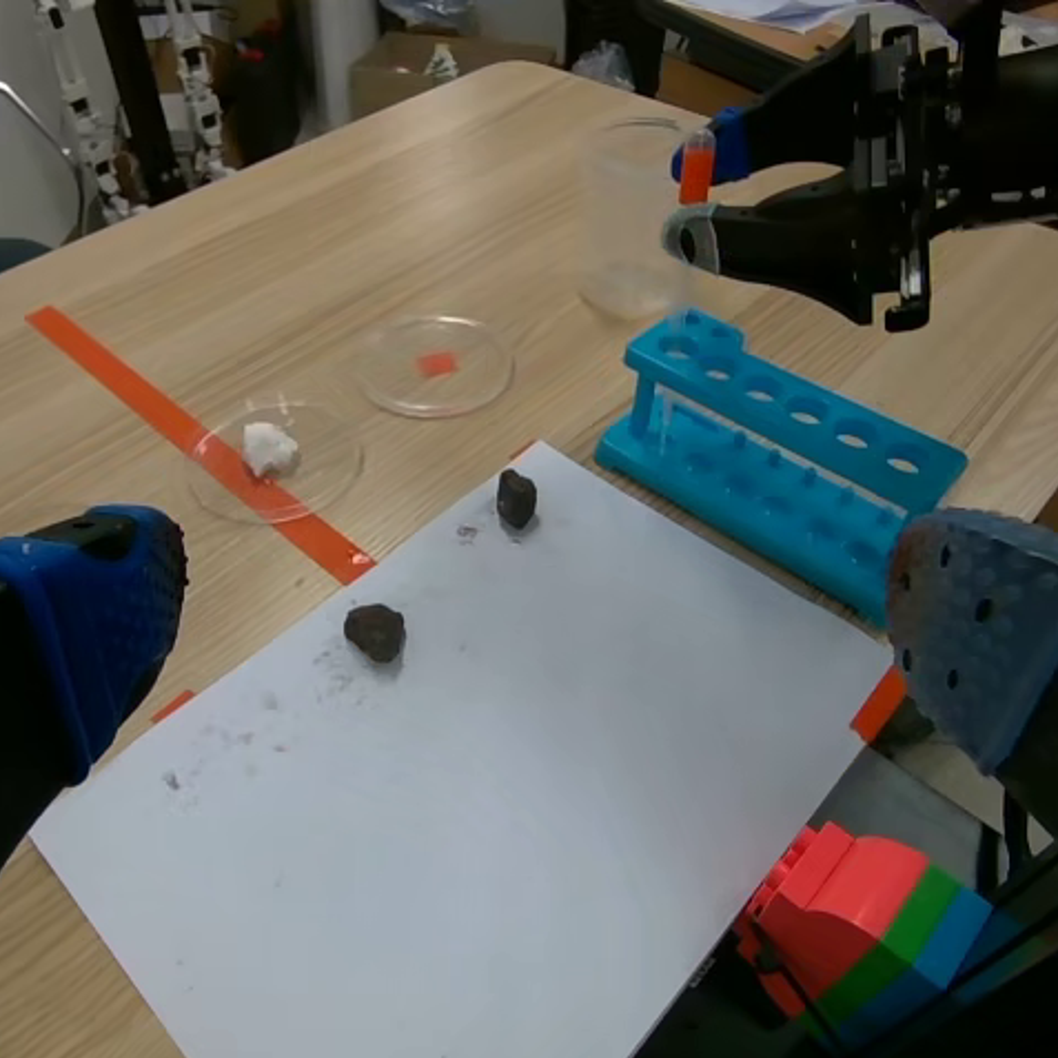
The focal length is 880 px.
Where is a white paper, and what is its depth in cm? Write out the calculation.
Position in the image: (517, 757)
Edge pixels: (341, 590), (659, 1020)
Span in the image = sqrt((659 - 341)**2 + (1020 - 590)**2) = 535 px
Physical span ~ 21.3 cm
Distance = focal length * physical span / span in the image = 880 * 21.3 / 535 = 35.0 cm
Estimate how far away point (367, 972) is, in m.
0.29
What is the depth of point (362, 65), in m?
2.15
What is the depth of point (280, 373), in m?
0.51
